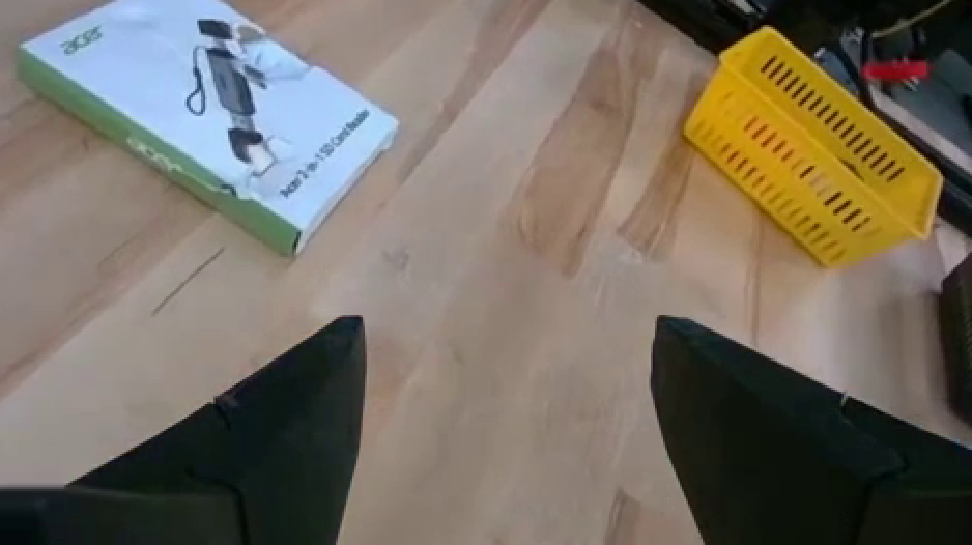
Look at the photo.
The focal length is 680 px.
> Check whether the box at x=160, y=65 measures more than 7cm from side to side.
Yes
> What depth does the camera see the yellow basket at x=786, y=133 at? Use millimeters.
385mm
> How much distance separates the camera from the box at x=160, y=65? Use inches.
9.7in
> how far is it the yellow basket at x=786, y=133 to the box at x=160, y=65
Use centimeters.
32.8cm
